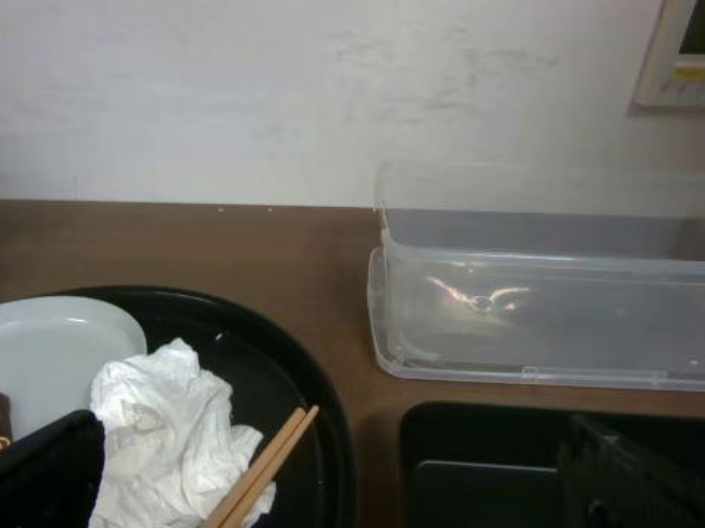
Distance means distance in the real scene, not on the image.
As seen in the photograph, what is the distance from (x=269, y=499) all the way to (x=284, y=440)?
3.2 centimetres

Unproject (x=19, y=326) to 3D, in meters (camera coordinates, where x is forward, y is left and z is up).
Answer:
(0.364, 0.265, -0.050)

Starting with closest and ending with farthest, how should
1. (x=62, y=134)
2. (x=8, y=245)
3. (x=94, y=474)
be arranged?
(x=94, y=474), (x=8, y=245), (x=62, y=134)

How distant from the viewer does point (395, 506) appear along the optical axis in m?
0.26

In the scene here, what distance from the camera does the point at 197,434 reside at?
0.26m

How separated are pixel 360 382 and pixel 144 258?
28.5 cm

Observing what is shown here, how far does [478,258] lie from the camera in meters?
0.30

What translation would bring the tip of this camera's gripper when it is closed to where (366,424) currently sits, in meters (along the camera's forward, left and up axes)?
(0.217, -0.014, -0.070)

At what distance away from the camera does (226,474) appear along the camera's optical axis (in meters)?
0.25

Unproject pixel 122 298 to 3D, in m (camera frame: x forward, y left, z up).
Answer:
(0.396, 0.196, -0.029)

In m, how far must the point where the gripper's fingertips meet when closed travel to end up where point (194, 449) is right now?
0.19

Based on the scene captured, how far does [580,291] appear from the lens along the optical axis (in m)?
0.31

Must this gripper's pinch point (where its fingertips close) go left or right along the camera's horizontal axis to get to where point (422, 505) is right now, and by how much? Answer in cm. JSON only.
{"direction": "right", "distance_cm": 4.3}

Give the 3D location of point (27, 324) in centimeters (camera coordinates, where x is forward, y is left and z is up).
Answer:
(36.5, 26.0, -4.9)

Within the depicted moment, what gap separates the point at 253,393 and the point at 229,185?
1.178 ft

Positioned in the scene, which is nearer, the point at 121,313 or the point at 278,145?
the point at 121,313

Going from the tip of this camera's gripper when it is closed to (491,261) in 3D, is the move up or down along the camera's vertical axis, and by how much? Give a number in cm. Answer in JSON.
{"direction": "up", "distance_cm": 3.6}

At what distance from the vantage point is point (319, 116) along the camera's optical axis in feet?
1.88

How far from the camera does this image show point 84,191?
2.018 ft

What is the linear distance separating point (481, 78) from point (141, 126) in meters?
0.41

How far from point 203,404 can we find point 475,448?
0.530 feet

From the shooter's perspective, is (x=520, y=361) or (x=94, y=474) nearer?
(x=94, y=474)

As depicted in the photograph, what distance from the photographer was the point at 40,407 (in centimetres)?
30.1

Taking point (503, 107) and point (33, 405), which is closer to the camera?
point (33, 405)

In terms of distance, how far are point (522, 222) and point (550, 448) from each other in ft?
0.85

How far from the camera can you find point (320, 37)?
1.736ft

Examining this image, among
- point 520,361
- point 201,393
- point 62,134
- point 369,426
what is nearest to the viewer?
point 201,393
